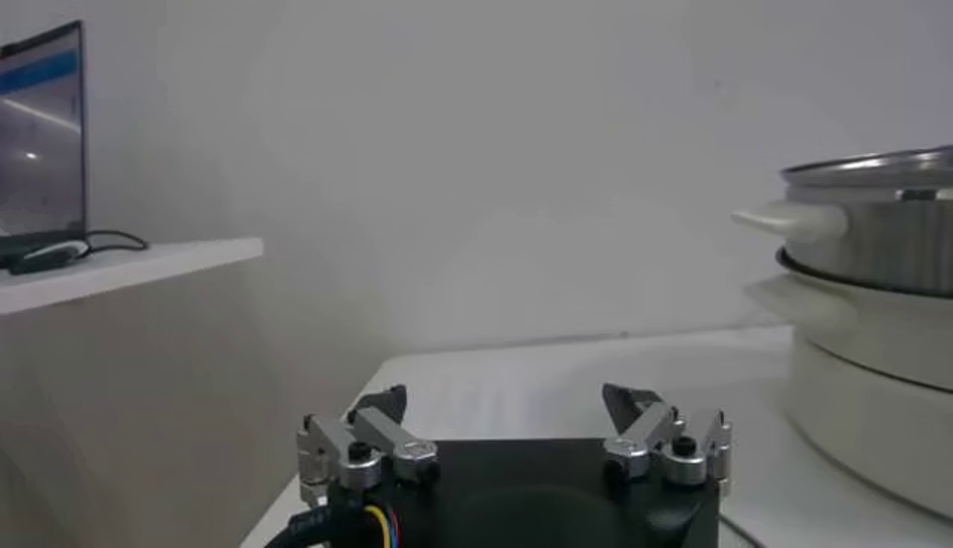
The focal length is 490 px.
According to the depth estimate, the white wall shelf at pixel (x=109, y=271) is 36.2 centimeters from the camera.
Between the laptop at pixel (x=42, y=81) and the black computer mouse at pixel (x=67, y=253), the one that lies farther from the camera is the laptop.
